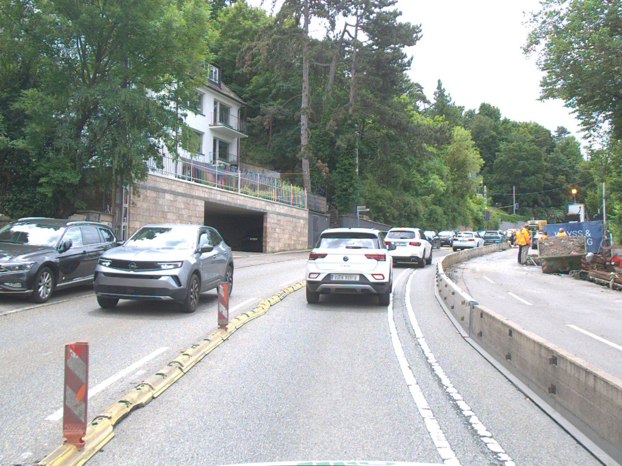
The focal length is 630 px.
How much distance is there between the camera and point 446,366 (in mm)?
7196

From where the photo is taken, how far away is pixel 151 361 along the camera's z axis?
282 inches

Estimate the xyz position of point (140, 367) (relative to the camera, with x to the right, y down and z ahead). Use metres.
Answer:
(-1.86, 1.39, 6.84)

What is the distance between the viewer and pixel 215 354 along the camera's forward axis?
7728mm

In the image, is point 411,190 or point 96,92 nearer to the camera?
point 96,92

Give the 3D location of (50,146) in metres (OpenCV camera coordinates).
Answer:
(-8.93, -2.83, 21.54)

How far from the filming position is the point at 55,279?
467 inches

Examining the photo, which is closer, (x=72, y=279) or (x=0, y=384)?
(x=0, y=384)

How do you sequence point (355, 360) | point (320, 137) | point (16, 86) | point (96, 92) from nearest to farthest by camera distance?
point (355, 360), point (96, 92), point (16, 86), point (320, 137)

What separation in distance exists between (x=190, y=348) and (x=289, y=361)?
1495 millimetres

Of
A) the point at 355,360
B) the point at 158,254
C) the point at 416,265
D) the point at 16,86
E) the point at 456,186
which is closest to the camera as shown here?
the point at 355,360

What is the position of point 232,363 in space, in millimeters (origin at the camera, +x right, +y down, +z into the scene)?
(-902, 1431, 7241)

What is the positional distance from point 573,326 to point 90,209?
1927cm

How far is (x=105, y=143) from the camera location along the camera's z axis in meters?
19.5

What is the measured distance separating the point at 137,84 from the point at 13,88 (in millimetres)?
4448

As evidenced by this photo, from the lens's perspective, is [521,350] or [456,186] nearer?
[521,350]

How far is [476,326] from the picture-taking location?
29.9 ft

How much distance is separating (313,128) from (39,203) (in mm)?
35716

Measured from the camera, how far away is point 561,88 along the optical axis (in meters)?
26.1

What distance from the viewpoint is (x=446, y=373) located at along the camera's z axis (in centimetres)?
698

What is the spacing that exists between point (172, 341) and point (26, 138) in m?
15.3

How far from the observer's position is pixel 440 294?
15.0m

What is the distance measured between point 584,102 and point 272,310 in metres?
19.5
